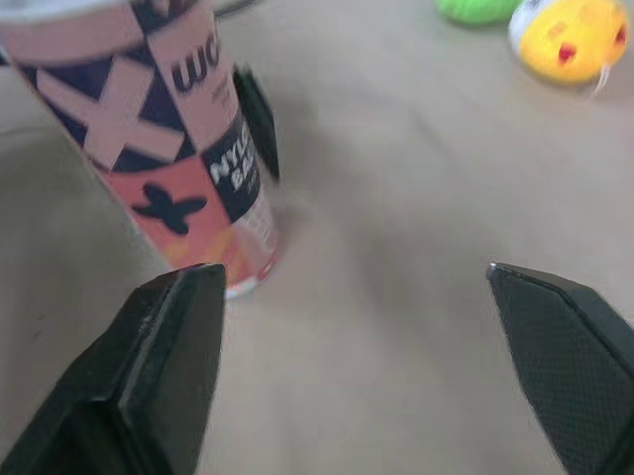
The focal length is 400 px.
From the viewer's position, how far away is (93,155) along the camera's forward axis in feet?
0.464

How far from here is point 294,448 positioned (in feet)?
0.581

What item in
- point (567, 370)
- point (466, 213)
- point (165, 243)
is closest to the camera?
point (567, 370)

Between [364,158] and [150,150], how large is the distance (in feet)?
0.573

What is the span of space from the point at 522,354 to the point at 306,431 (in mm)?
125

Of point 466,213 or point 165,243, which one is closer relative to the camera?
point 165,243

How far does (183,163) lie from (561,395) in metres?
0.135

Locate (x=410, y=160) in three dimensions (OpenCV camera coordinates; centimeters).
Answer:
(6.7, -5.5, 28.2)

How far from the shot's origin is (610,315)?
0.222 feet

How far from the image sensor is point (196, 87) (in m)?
0.134

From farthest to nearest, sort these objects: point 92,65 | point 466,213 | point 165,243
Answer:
point 466,213
point 165,243
point 92,65

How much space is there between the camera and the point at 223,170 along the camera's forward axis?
0.163m

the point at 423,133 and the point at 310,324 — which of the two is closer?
the point at 310,324

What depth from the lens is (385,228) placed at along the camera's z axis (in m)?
0.246

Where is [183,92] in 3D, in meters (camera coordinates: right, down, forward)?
(-0.044, -0.048, 0.131)

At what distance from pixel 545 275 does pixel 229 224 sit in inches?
5.26

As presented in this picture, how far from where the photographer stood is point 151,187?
0.152 meters

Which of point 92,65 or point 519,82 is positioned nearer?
point 92,65

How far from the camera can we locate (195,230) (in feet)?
0.576

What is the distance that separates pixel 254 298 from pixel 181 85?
12.9 cm

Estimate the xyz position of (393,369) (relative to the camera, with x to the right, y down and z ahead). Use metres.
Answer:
(0.037, 0.064, 0.191)

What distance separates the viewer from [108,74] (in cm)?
11.7
